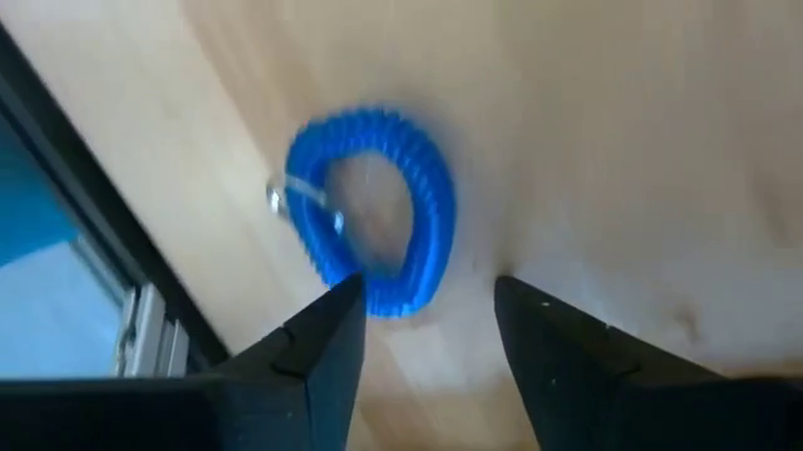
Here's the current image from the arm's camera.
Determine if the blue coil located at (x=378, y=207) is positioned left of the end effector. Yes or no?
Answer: yes
